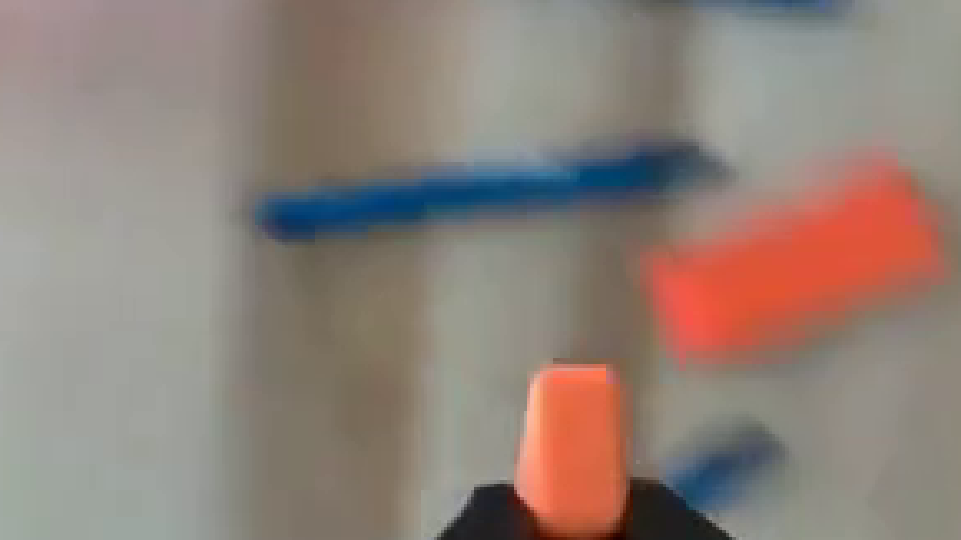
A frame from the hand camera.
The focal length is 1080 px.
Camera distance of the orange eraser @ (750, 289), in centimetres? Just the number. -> 20.2
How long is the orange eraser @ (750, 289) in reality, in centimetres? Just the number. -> 5.3
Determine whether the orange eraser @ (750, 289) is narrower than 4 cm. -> yes
